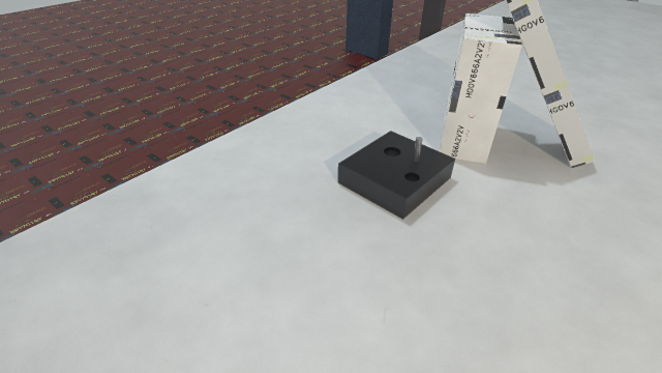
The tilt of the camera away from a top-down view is 52 degrees.
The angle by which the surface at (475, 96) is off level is 90 degrees.
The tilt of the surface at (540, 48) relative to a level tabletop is 90 degrees.
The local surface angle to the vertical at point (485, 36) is 89 degrees.
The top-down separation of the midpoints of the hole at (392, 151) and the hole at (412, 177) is 4 centimeters.
